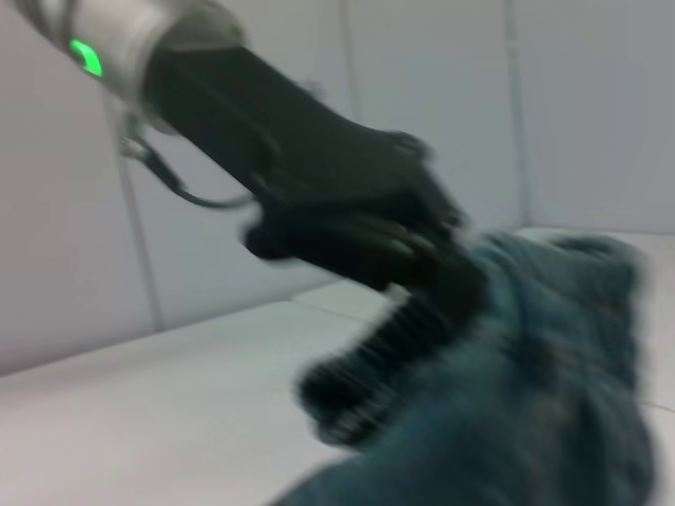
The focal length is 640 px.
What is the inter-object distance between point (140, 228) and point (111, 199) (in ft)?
0.168

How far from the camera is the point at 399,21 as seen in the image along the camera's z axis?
0.991 metres

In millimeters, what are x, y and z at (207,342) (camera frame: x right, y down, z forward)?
(-173, 110, 807)

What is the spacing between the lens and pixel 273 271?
3.093 feet

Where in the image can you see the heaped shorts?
(527, 412)

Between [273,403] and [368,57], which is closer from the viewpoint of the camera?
[273,403]

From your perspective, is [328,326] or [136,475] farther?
[328,326]

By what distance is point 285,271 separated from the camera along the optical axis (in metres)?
0.954

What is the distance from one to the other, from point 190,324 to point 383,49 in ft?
1.651

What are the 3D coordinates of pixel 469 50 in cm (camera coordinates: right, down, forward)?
(20.9, -34.1, 107.2)

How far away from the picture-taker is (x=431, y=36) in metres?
1.028

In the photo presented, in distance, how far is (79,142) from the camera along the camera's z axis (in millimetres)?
776

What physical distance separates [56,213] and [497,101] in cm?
73.7

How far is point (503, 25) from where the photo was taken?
1103 millimetres

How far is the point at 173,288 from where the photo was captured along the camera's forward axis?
86.6cm

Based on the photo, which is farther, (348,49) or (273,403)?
(348,49)

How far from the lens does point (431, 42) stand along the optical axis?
3.377ft

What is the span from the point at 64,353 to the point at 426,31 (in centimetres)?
71.1
